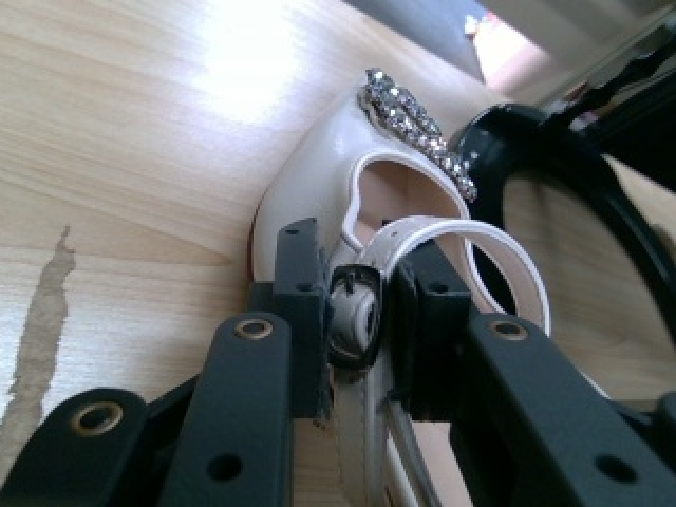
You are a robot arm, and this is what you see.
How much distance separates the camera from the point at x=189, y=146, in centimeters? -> 17.0 cm
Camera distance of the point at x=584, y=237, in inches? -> 13.5 in
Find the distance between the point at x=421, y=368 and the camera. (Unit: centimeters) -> 8.5 cm
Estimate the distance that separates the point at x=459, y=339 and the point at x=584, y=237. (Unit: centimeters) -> 30.3 cm
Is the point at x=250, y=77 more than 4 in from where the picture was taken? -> yep
